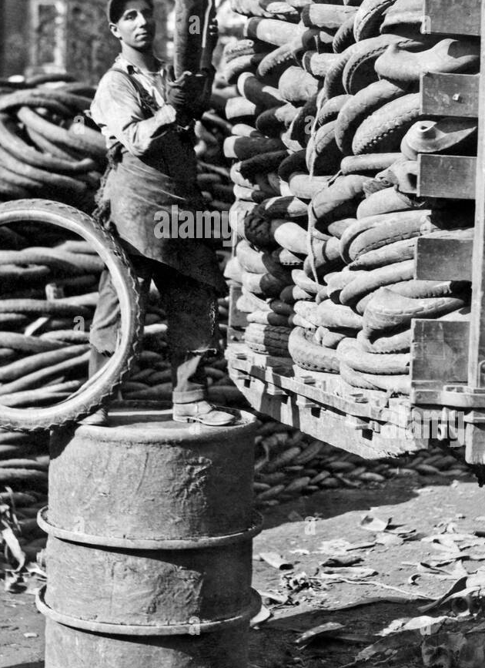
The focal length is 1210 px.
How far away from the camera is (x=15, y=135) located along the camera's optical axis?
7.24 meters

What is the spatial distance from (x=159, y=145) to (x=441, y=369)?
144 cm

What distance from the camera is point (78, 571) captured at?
458 centimetres

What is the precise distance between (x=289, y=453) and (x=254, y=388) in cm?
212

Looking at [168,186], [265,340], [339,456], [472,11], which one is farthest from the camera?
[339,456]

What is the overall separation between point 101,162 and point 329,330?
2.70 metres

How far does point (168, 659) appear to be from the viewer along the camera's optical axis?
179 inches

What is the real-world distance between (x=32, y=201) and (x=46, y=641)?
5.64 ft

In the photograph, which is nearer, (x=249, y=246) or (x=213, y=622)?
(x=213, y=622)

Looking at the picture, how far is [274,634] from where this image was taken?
580 centimetres

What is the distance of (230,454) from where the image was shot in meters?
4.64

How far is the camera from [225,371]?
7.80 meters

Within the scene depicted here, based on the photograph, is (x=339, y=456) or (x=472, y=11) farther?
(x=339, y=456)

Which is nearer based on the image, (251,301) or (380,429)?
(380,429)

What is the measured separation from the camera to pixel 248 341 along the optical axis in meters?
6.02

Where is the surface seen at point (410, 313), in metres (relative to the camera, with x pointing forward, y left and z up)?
(4.11, -0.57, 0.07)

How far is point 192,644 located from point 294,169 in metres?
2.12

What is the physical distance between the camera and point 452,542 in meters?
6.94

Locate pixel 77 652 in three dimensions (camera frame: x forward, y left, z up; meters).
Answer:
(4.63, 0.62, -1.20)

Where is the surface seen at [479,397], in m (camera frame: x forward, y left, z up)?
(3.95, -0.76, -0.20)

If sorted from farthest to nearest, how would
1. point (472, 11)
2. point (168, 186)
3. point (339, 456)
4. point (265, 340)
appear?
point (339, 456), point (265, 340), point (168, 186), point (472, 11)

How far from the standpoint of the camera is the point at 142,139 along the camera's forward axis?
4469 millimetres

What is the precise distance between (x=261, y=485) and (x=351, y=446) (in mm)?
3223
